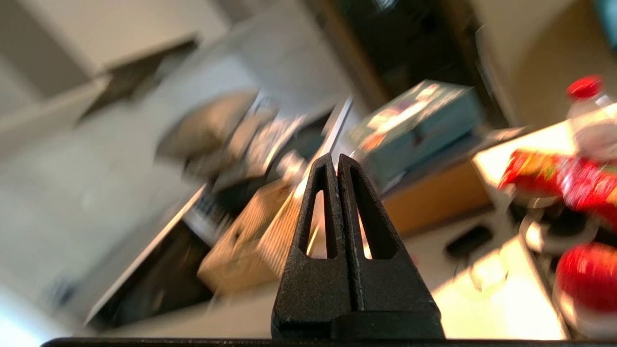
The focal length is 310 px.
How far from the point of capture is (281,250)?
887 mm

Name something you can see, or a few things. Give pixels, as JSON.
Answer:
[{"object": "red packet", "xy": [554, 180]}, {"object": "red-capped bottle", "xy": [586, 97]}, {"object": "teal box", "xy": [415, 127]}]

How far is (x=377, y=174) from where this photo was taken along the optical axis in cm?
68.1

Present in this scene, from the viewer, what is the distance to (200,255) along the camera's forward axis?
3.442 ft
